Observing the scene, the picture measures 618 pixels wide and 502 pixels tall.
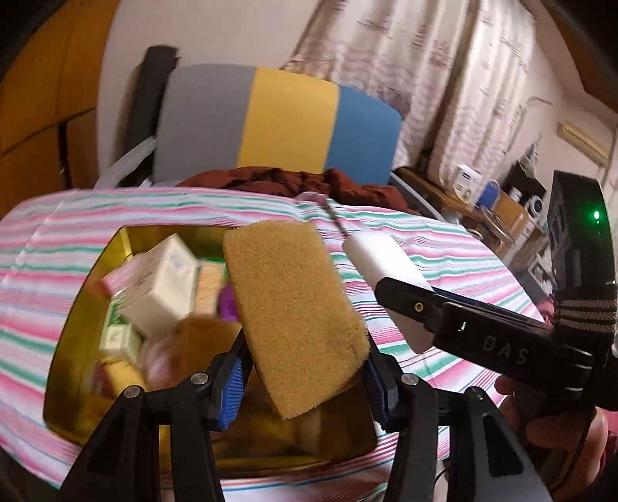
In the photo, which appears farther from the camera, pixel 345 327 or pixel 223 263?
pixel 223 263

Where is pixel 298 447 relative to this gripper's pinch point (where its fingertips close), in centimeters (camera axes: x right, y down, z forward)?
(-0.4, 12.1, 3.6)

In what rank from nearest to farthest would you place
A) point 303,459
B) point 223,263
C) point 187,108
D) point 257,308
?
1. point 257,308
2. point 303,459
3. point 223,263
4. point 187,108

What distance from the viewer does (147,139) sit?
2.385ft

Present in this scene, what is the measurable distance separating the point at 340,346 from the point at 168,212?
1.320 ft

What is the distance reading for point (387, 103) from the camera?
3.222 feet

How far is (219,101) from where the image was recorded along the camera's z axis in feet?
2.401

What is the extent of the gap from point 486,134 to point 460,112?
1.569 feet

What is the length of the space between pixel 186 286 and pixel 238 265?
0.498 feet

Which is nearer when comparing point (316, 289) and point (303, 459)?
point (316, 289)

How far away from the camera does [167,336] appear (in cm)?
18.2

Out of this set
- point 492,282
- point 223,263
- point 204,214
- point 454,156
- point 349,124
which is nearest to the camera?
point 223,263

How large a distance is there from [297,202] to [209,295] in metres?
0.341

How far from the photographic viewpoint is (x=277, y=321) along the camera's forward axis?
0.303 feet

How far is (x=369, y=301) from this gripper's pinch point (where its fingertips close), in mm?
221

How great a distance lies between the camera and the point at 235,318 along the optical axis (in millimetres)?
223

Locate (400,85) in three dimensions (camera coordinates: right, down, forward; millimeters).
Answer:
(508, -967, 892)

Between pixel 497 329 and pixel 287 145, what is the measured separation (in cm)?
100.1

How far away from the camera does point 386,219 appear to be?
587 millimetres

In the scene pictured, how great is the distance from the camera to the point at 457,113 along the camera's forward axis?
0.895m

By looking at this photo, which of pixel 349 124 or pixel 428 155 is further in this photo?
pixel 428 155

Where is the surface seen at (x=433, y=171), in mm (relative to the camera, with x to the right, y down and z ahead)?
(752, -570, 1139)

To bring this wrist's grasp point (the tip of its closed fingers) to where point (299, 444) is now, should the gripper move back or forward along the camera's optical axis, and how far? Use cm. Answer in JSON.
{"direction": "forward", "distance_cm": 3.9}

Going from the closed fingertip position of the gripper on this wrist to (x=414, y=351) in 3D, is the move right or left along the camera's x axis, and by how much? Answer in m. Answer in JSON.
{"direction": "right", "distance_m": 0.073}

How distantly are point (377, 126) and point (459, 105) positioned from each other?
0.560 m

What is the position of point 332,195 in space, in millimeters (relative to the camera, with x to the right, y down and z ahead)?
(106, -271, 837)

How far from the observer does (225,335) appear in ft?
0.554
